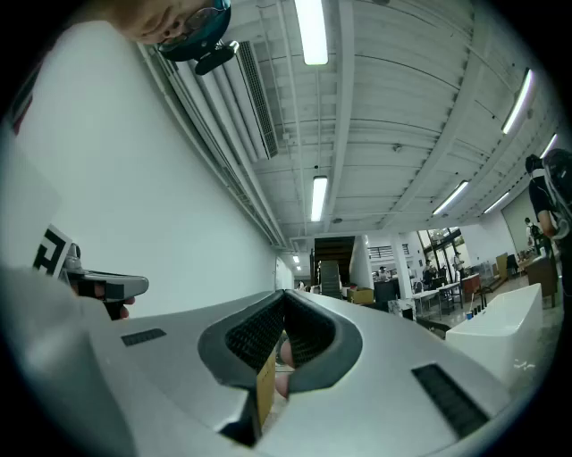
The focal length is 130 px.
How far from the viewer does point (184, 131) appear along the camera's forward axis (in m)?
1.035

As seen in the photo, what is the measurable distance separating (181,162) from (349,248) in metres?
4.054

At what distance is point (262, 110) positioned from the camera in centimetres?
105.7

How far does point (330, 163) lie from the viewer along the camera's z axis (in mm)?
1808

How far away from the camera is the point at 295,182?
2159 millimetres

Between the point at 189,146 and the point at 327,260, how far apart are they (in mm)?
3911

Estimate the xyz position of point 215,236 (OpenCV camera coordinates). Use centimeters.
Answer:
(-89.9, 15.8, 157.2)

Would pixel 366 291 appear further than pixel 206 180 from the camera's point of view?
Yes

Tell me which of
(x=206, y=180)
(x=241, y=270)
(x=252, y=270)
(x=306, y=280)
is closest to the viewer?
(x=206, y=180)

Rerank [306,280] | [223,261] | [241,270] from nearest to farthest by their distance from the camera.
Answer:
[223,261] → [241,270] → [306,280]

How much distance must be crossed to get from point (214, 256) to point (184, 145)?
1.296m

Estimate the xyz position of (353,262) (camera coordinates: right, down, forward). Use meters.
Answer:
(1.965, 1.171, 3.677)

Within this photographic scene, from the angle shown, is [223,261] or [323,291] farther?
[323,291]

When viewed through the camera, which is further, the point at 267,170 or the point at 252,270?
the point at 252,270

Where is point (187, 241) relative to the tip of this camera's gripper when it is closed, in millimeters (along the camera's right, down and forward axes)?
(-964, 121, 1019)

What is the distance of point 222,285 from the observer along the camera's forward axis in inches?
61.93

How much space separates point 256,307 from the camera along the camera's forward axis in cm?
7.7

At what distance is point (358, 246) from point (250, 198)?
3.053 meters

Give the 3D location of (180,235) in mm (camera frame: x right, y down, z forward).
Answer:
(-986, 108, 1055)

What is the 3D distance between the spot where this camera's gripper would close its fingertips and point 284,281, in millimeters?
4442

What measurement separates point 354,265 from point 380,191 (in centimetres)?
233.9

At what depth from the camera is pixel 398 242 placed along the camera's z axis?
9.310 feet

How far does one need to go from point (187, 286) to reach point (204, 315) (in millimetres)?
1429

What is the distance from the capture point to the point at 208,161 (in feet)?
4.443

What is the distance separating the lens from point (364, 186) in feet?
6.934

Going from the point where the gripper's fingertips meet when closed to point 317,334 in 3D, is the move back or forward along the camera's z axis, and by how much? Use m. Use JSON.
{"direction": "back", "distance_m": 0.039}

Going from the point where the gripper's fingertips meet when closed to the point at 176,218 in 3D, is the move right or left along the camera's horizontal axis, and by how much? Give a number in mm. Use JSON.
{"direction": "left", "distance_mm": 1000}
